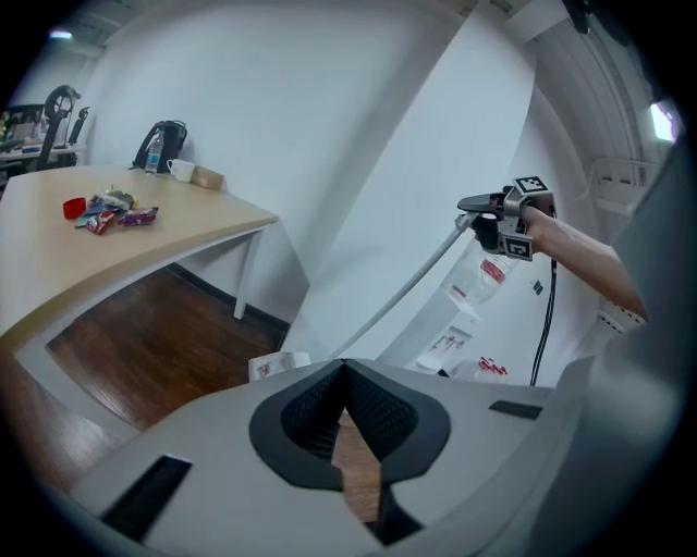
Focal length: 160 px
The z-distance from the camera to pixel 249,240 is 89.1 centimetres.
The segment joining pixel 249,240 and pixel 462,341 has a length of 140.9 centimetres.
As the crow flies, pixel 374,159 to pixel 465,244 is 61.1 centimetres.
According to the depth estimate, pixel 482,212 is 26.8 centimetres from the camera.
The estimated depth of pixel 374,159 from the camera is 73.0 centimetres.
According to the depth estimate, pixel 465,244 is 65.2 centimetres from the camera.
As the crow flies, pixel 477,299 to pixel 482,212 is 75.7 centimetres.
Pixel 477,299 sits 78.6 centimetres from the camera.
